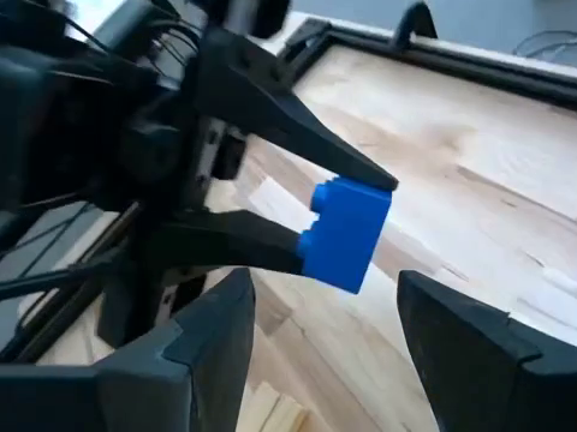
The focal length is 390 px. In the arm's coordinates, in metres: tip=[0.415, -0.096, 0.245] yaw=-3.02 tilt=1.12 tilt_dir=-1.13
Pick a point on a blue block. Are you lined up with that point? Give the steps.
Blue block: at (351, 205)
Going straight down, the gripper lands at: (492, 427)
Error right in the image ≈ 0.009 m (measured in the arm's xy plane; from this camera angle, the point appears left of the landing spot)
Error up in the image ≈ 0.025 m
Image right, in the arm's axes = (cos(yaw), sin(yaw)) = (cos(-3.02), sin(-3.02)) = (-0.993, -0.121)
Image up, in the arm's axes = (-sin(yaw), cos(yaw)) = (0.121, -0.993)
Move = error right · image right + error up · image up = 0.009 · (-0.993, -0.121) + 0.025 · (0.121, -0.993) = (-0.006, -0.026) m
New position = tip + move = (0.415, -0.096) + (-0.006, -0.026) = (0.409, -0.122) m
Length of the move = √((-0.006)² + (-0.026)²) = 0.027 m
Lined up (within 0.02 m)? 0.027 ≥ 0.02, so no
